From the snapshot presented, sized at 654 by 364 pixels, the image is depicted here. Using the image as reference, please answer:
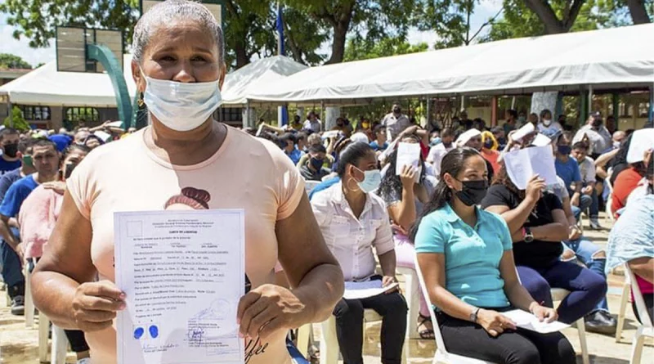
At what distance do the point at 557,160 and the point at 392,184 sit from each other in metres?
4.00

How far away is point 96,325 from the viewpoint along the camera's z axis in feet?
4.50

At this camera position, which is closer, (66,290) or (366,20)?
(66,290)

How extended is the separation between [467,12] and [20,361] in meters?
26.0

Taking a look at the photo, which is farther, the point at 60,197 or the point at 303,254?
the point at 60,197

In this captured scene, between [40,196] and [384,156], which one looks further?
[384,156]

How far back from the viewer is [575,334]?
208 inches

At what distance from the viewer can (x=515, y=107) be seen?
27703 mm

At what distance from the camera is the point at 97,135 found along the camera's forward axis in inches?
345

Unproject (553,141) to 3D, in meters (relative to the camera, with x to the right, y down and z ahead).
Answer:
(3.17, -0.57, 8.93)

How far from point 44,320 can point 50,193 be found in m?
0.95

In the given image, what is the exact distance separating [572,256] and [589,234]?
5140 mm

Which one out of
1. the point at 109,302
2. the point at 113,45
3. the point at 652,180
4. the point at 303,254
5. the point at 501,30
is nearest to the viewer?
the point at 109,302

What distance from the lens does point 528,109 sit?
25.4 meters

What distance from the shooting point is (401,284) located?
22.1 feet

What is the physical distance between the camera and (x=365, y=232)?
4402 mm

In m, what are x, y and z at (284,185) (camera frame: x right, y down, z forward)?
(-0.11, 0.01, 1.59)

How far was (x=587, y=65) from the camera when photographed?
925 centimetres

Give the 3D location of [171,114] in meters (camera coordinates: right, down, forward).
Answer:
(-0.37, -0.16, 1.51)

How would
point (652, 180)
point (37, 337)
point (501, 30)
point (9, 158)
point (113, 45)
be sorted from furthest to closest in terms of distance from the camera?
point (501, 30) > point (113, 45) > point (9, 158) > point (37, 337) > point (652, 180)

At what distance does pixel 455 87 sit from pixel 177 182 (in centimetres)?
1024

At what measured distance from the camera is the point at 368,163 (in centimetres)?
457

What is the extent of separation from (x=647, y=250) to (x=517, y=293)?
0.80m
